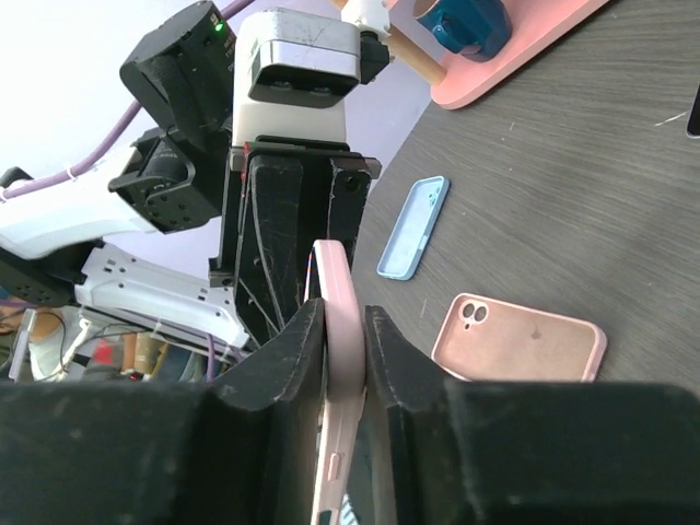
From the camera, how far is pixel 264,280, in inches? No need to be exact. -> roughly 9 in
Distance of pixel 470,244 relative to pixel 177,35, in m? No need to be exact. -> roughly 0.36 m
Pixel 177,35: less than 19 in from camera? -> yes
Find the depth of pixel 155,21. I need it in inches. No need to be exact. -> roughly 25 in
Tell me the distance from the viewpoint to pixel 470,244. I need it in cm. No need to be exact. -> roughly 49 cm
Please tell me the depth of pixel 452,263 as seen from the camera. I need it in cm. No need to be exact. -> roughly 50 cm
